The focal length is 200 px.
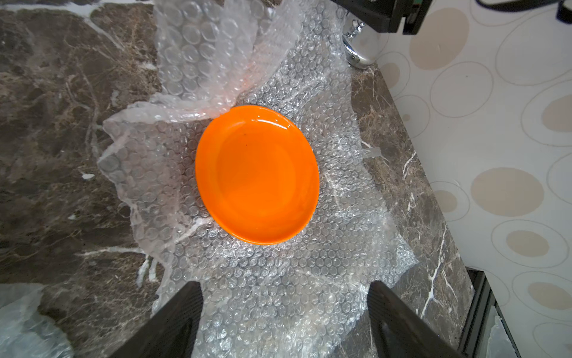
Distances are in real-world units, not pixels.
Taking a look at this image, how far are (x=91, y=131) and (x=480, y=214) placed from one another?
70.5cm

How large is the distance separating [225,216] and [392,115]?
41.7 centimetres

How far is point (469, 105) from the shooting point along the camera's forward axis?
0.427 m

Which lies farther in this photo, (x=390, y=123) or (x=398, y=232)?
(x=390, y=123)

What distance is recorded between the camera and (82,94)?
6.82 inches

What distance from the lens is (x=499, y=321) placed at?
18.54 inches

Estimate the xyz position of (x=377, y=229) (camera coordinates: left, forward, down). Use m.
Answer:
(-0.155, 0.331, 0.079)

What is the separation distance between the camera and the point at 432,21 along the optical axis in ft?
1.406

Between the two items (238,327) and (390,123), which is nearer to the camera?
(238,327)

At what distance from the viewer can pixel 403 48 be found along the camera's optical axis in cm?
48.3

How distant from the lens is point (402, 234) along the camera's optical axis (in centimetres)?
36.2

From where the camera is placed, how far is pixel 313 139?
0.305 metres

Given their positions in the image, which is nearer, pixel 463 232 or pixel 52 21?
pixel 52 21

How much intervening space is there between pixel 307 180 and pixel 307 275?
0.111 metres

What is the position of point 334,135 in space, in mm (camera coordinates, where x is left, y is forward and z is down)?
(-84, 330, -67)

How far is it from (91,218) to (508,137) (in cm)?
65.6

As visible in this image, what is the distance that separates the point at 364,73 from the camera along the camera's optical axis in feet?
1.395

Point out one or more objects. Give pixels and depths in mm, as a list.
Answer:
- glossy orange dinner plate [256, 173]: 240 mm
